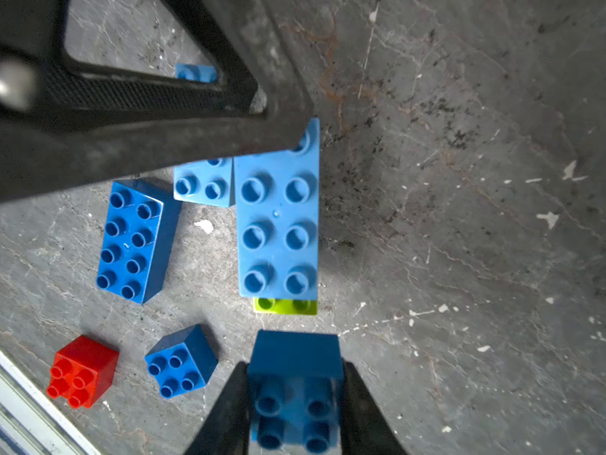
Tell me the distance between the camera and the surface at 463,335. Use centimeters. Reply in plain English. 16.2 centimeters.
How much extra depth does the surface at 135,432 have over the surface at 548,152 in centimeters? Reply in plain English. Just about 6.6 centimeters.
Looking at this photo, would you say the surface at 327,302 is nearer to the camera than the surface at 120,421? Yes.
